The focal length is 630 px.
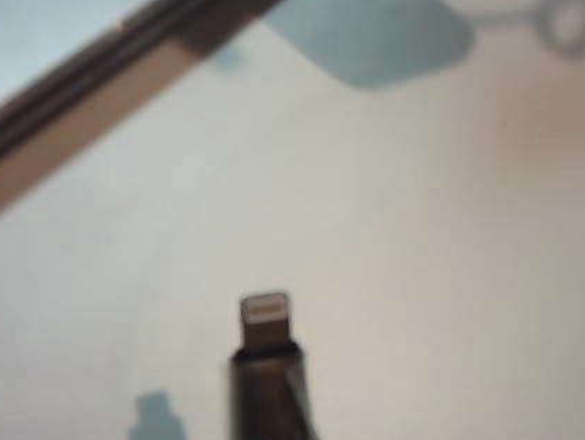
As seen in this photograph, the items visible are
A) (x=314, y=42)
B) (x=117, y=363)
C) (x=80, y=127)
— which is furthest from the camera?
(x=314, y=42)

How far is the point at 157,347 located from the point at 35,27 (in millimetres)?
79

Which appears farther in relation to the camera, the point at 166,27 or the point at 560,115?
the point at 560,115

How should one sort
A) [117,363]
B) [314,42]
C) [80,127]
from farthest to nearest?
[314,42] > [80,127] > [117,363]

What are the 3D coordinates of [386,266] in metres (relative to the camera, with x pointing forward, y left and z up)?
(0.168, -0.025, -0.012)

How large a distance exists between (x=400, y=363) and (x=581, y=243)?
0.224 ft

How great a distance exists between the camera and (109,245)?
0.159 meters

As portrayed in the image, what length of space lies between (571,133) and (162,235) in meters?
0.127

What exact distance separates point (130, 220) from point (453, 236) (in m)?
0.086

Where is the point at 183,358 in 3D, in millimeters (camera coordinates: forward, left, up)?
(151, 26, -33)

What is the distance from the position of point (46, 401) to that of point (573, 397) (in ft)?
0.428

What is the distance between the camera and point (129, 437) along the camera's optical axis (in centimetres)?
14.3

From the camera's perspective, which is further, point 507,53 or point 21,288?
point 507,53

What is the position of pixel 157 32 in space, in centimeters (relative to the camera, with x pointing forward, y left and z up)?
(16.8, 3.4, 4.7)

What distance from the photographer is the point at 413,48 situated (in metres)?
0.196

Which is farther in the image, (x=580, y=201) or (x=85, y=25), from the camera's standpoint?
(x=580, y=201)

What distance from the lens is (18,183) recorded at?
16.1 centimetres

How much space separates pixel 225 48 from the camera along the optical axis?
0.185 m

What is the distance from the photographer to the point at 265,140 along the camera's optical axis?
0.577ft

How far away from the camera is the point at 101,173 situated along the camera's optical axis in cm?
16.5

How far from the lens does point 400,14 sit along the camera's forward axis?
0.655 ft

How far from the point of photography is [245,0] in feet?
0.628

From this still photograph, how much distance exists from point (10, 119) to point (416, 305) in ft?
0.348
